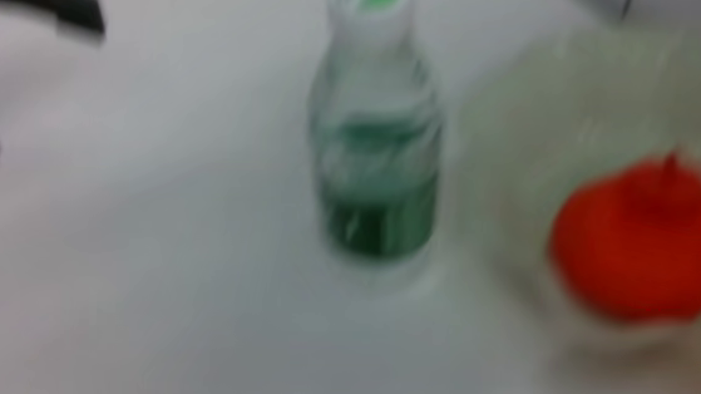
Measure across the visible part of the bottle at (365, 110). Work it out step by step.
Physical span ≈ 5.6 cm
Edge pixels: (309, 110), (442, 110)
Apparent span = 442 - 309 = 133 px
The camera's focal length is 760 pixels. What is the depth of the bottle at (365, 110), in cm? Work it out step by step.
Depth = focal length * physical span / apparent span = 760 * 5.6 / 133 = 32.0 cm
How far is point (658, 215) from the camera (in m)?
0.350
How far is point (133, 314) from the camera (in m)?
0.391
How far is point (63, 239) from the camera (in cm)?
42.0
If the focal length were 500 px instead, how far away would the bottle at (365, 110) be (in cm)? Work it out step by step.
Depth = focal length * physical span / apparent span = 500 * 5.6 / 133 = 21.1 cm
